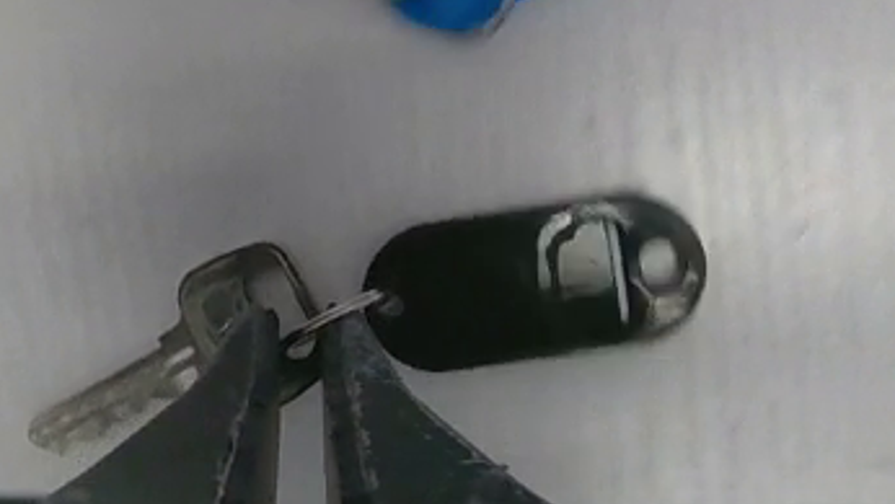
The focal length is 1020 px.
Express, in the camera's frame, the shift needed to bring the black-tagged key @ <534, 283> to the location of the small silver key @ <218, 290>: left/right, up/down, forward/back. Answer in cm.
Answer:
left 4.6, down 0.2, forward 0.8
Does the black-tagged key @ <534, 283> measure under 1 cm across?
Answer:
no
